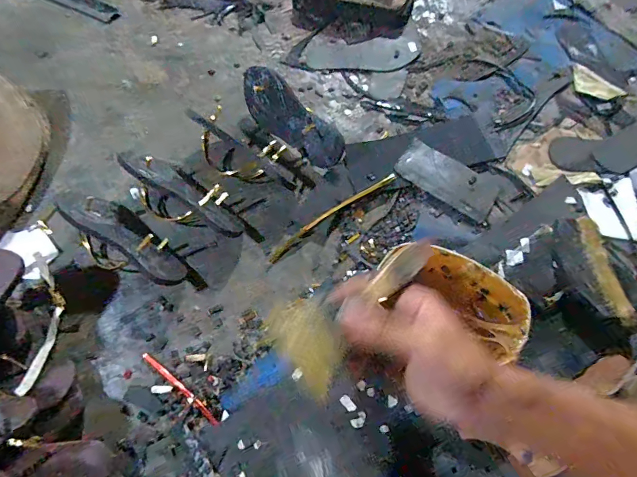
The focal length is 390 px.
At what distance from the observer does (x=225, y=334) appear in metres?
0.61

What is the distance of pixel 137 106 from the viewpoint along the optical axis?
76.4cm

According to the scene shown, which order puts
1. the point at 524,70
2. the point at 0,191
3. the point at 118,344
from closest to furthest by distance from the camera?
the point at 118,344 < the point at 0,191 < the point at 524,70

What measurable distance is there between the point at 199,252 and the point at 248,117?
0.879ft

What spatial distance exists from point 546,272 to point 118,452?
25.52 inches

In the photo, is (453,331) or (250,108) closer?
(453,331)

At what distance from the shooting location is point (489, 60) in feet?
2.56

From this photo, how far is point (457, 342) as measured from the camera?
280mm

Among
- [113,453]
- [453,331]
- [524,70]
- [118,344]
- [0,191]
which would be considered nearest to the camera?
[453,331]

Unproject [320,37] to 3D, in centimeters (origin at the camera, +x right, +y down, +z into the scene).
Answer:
(0.5, -42.6, 83.2)

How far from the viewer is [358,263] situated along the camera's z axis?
0.64m

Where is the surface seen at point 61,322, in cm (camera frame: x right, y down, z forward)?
(-39.5, 12.9, 60.7)

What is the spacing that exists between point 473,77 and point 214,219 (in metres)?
0.57

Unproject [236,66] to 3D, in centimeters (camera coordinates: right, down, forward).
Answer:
(-17.1, -35.5, 81.4)

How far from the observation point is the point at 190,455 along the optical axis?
1.743ft

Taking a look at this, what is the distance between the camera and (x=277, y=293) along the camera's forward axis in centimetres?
62.4

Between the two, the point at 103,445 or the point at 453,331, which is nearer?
the point at 453,331

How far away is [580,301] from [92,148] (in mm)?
845

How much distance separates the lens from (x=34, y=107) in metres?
0.72

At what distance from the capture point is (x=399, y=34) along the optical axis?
0.80 metres

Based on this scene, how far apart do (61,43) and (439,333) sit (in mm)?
970

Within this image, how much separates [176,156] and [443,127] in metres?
0.49

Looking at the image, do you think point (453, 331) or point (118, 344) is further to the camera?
point (118, 344)
